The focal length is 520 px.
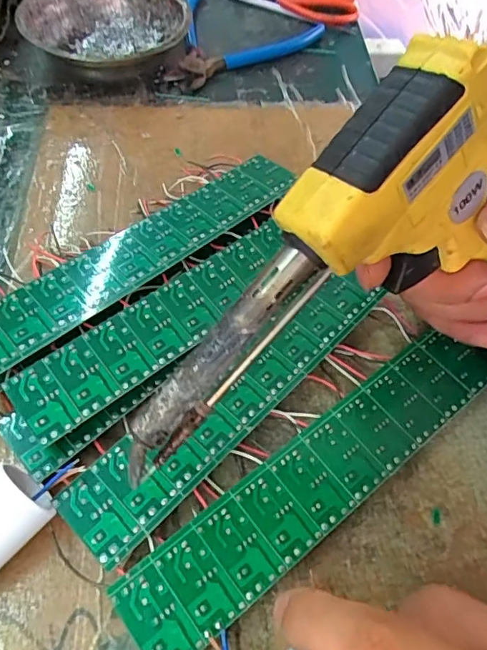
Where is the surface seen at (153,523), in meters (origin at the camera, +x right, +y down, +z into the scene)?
(-0.037, 0.082, 0.214)

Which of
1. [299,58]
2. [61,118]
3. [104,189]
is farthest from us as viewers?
[299,58]

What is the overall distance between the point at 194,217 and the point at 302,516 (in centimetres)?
16.2

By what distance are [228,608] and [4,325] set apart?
0.154 metres

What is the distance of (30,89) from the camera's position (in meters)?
0.388

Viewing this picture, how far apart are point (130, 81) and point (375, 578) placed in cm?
36.4

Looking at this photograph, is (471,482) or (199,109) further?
(199,109)

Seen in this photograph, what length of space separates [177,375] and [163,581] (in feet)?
0.289

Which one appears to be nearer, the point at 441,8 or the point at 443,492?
the point at 443,492

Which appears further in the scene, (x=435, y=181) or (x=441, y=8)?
(x=441, y=8)

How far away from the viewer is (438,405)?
0.253 metres

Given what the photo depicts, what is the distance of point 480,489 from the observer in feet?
0.813

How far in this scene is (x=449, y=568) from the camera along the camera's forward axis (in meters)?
0.228

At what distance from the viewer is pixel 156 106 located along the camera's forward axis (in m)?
0.388

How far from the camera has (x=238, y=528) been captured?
8.48 inches

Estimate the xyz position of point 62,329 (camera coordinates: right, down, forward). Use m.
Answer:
(-0.084, 0.002, 0.235)

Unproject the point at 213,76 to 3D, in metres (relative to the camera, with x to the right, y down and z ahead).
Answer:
(-0.025, -0.203, 0.414)

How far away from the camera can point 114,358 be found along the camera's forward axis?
0.237m

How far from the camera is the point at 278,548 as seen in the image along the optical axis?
21.3 centimetres

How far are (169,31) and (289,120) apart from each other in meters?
0.134

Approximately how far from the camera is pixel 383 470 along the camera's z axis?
0.770 feet

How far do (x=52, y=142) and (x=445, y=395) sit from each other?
29.8 cm

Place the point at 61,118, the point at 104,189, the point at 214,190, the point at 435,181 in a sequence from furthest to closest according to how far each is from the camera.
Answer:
the point at 61,118
the point at 104,189
the point at 214,190
the point at 435,181
